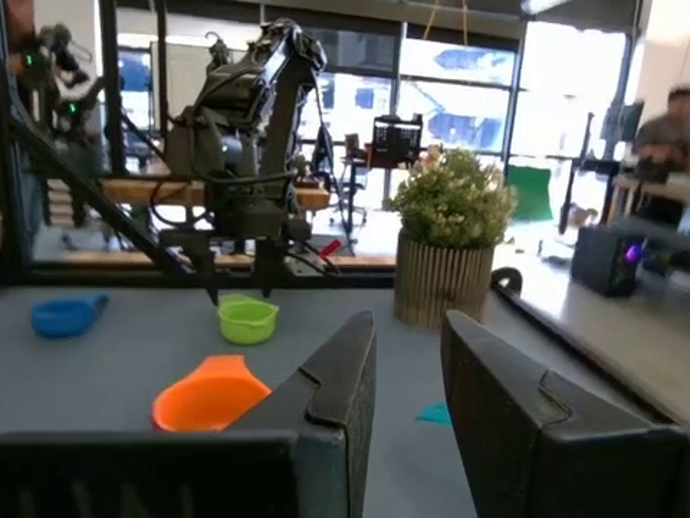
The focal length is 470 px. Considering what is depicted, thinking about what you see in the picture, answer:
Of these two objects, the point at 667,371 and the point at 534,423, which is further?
the point at 667,371

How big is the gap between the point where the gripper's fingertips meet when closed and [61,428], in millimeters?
382

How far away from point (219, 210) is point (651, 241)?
10.500 feet

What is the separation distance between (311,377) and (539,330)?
0.580m

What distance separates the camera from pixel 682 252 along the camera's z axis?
3.110m

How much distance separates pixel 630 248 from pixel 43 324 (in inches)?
128.92

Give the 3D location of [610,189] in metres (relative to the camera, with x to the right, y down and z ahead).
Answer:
(1.914, -0.503, 3.269)

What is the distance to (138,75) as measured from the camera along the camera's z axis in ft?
10.019

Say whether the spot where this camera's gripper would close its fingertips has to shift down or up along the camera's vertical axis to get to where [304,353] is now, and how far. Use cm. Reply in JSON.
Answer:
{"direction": "down", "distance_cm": 8.4}

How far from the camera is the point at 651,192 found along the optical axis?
2.711m

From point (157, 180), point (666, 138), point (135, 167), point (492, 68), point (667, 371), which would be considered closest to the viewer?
point (157, 180)

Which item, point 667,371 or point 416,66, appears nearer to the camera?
point 667,371

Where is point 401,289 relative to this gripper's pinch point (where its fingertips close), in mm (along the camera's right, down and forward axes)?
(55, 21, 490)

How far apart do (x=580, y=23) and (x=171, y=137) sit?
4002mm

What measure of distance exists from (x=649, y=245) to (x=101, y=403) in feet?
11.357

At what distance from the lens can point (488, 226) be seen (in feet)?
1.753

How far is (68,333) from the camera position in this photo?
53.4 cm

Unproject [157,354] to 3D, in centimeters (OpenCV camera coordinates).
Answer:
(-19.3, 9.9, 50.1)

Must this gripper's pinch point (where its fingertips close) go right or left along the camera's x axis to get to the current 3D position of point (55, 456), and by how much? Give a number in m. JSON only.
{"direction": "left", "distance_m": 0.039}

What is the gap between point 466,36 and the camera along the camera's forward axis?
3625 millimetres

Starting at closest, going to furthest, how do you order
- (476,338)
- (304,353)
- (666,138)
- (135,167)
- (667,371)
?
(476,338), (304,353), (135,167), (667,371), (666,138)

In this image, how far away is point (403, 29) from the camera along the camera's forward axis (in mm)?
3632

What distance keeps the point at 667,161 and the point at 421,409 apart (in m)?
3.337

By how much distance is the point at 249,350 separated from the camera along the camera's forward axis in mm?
517

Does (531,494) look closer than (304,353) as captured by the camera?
Yes

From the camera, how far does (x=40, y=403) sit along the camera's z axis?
0.414 m

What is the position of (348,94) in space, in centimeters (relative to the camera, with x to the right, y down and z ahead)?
(3.6, -131.8, 377.9)
